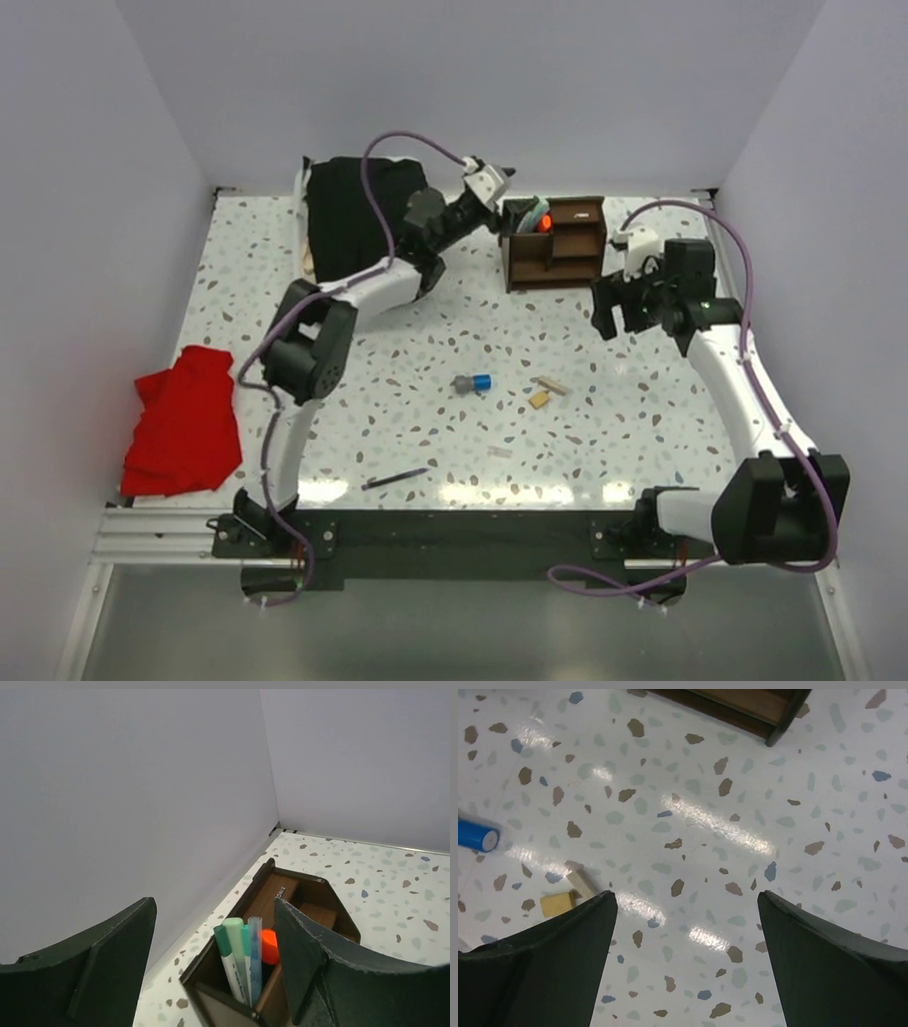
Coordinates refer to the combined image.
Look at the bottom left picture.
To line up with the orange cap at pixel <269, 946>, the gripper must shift right.
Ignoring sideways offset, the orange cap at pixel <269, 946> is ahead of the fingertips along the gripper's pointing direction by 3 cm.
